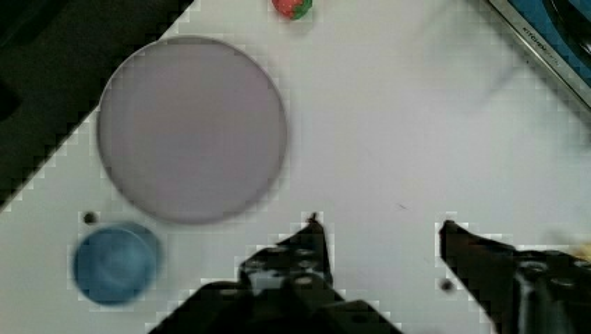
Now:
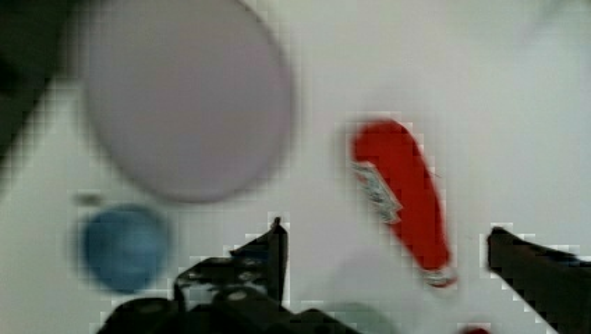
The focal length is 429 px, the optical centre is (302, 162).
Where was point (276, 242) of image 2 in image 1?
on the gripper
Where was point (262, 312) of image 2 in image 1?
on the gripper
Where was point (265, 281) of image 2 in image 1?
on the gripper
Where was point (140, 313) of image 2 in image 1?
on the gripper
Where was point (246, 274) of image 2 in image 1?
on the gripper
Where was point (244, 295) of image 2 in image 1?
on the gripper
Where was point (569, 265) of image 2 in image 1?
on the gripper
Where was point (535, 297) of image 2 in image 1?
on the gripper
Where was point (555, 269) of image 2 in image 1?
on the gripper
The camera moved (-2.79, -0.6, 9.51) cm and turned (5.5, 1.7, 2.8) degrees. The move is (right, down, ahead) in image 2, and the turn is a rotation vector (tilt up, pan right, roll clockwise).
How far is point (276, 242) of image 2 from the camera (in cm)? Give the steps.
Same point in image 1: it moves with the camera, so can't triangulate
Depth ~ 13.8 cm
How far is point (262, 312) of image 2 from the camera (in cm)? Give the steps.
Same point in image 1: it moves with the camera, so can't triangulate
Depth ~ 9.5 cm
